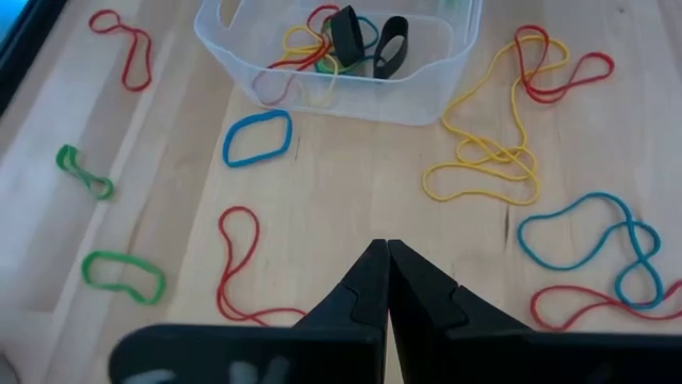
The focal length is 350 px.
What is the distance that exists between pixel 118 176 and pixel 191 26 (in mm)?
177

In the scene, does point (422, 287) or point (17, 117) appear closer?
point (422, 287)

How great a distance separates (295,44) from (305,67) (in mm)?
38

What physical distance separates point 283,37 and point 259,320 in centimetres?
25.9

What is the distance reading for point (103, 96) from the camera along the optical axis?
33.8cm

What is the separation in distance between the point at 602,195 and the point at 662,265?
0.179 ft

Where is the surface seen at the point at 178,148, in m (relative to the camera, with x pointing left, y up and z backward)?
(0.146, 0.041, -0.303)

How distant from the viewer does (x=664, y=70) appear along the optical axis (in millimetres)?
274

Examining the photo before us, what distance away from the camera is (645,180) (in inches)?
9.57

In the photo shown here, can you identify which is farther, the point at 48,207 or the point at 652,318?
the point at 48,207

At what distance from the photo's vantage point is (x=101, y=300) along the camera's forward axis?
0.258 metres

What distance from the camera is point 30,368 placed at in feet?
0.805

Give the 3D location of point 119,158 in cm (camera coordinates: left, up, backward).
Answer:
(20.1, 3.4, -30.7)

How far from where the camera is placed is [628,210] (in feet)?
0.770

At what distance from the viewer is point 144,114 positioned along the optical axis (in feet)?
1.059

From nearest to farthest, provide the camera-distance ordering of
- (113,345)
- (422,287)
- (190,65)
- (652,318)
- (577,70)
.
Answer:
(422,287), (652,318), (113,345), (577,70), (190,65)

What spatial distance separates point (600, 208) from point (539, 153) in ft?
0.183

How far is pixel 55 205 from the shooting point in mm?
296

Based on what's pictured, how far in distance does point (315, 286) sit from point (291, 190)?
0.255ft

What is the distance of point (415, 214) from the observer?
0.254 metres

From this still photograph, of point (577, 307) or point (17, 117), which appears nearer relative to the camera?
point (577, 307)

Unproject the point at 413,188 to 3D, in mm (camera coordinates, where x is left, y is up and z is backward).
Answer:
(-53, 6, -262)

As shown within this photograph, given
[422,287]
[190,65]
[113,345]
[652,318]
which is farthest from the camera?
[190,65]
